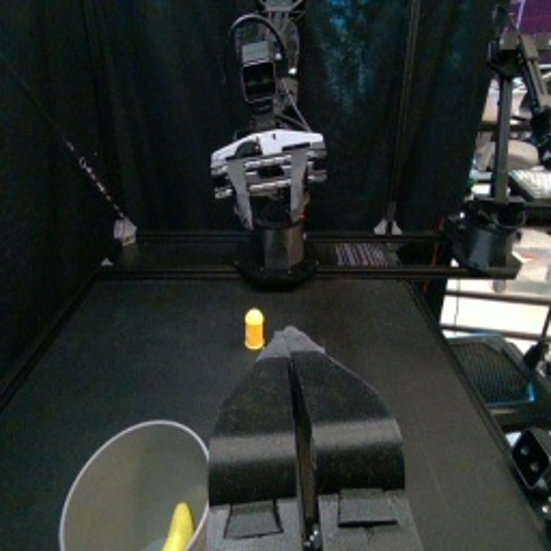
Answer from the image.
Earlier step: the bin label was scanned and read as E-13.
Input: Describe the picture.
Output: A black gripper points across a dark tabletop at a small yellow-orange object, with a grey bin holding something yellow at the lower left and a robot arm at the back.
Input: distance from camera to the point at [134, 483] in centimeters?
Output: 33.5
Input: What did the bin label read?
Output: The bin label read E-13.
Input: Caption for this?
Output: A robot workspace with a black gripper above a dark table, facing another robot arm.
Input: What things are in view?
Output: In view are a black gripper, a robot arm, a grey bin, a yellow curved object, a small yellow-orange object, a dark tabletop and black curtains.
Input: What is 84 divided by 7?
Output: It's 12.
